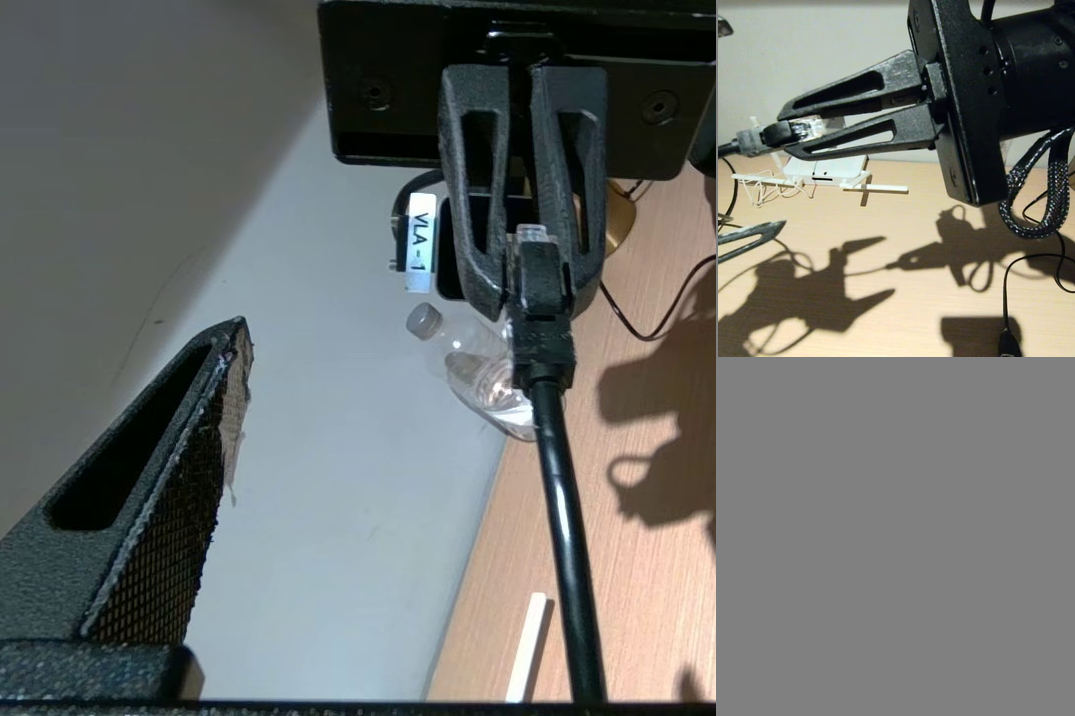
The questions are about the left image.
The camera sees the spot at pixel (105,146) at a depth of 21 inches.
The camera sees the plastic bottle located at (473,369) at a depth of 24 inches.
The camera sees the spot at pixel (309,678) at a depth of 21 inches.
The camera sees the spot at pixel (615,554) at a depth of 20 inches.
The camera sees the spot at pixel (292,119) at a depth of 25 inches.
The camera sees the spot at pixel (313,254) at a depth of 25 inches.
